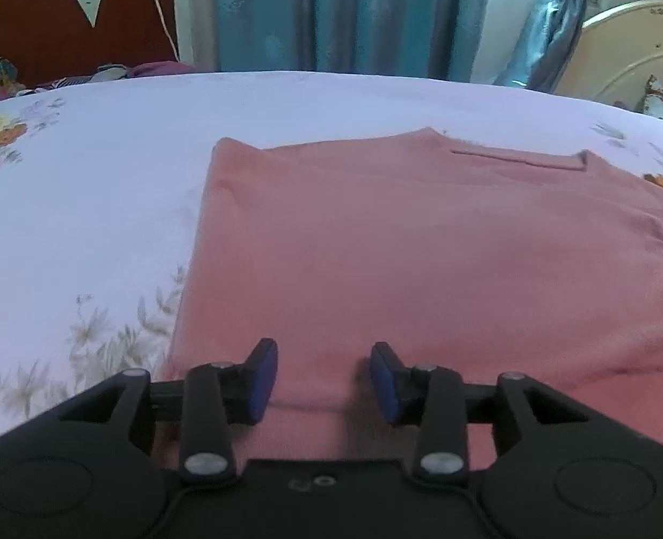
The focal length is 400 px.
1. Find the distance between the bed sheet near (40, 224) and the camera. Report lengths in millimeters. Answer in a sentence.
Measured from the camera, the bed sheet near (40, 224) is 237 millimeters away.
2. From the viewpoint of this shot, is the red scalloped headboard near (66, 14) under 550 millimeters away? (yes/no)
No.
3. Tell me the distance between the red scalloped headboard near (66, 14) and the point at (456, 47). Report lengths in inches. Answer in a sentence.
The direct distance between the red scalloped headboard near (66, 14) and the point at (456, 47) works out to 52.9 inches.
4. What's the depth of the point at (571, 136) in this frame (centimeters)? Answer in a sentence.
The point at (571, 136) appears at a camera distance of 37.2 centimeters.
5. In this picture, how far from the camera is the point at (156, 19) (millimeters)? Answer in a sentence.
From where the picture was taken, the point at (156, 19) is about 1042 millimeters away.
